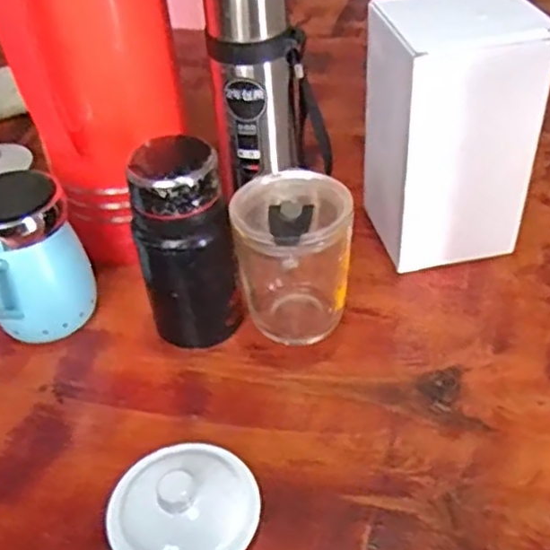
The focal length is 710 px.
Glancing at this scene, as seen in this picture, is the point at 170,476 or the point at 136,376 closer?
the point at 170,476

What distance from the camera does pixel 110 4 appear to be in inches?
21.03

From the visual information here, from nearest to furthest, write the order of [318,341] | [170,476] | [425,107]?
[170,476] → [425,107] → [318,341]

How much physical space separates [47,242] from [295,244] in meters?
0.188

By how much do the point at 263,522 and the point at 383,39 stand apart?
35.7 centimetres

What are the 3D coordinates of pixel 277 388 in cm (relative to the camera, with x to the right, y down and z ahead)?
(0.2, 8.5, 53.4)

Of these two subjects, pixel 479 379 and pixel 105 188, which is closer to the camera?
pixel 479 379

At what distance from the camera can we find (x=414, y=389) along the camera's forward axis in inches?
20.60

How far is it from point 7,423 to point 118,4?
1.064 feet

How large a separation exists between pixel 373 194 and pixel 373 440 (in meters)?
0.248

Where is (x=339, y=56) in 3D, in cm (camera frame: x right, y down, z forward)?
(8.5, -29.0, 94.6)

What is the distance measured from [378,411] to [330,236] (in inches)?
5.16

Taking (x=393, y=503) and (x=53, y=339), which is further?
(x=53, y=339)

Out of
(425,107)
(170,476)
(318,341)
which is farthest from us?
(318,341)

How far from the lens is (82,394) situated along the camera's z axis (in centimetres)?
54.6

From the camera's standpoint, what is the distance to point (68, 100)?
55.5 centimetres

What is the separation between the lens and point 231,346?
0.565m

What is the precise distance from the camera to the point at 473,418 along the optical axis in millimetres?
501

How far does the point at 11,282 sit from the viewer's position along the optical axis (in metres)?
0.532

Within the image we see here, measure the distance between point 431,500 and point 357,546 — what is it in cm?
5.7

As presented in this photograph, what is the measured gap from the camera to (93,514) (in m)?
0.459

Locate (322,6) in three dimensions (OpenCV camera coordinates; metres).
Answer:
(0.074, -0.418, 1.115)

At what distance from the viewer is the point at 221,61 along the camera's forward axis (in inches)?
21.03
